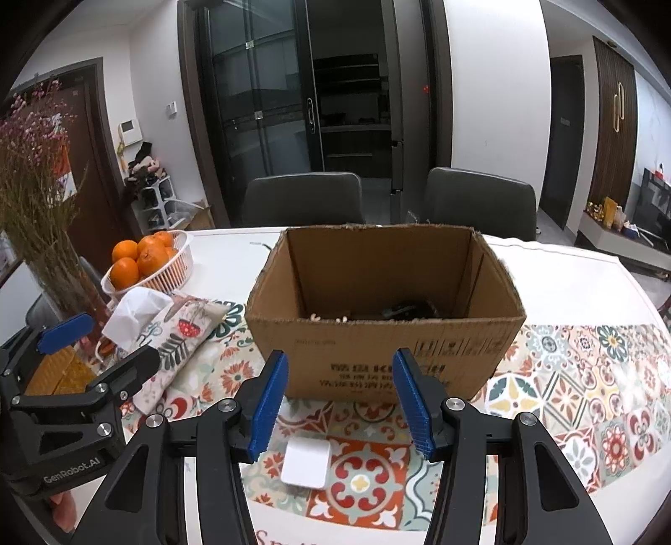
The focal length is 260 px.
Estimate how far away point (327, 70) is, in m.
2.39
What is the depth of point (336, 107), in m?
2.72
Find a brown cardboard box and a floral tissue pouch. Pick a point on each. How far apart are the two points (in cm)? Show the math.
Brown cardboard box: at (355, 271), depth ≈ 32.7 cm
Floral tissue pouch: at (178, 330), depth ≈ 32.2 cm
Gap across the image ≈ 26.8 cm
Depth gap = 32.7 − 32.2 = 0.5 cm
Straight-line distance = √(gap across the image² + depth gap²) = √(26.8² + 0.5²) = 26.8 cm
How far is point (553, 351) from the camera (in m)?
0.28
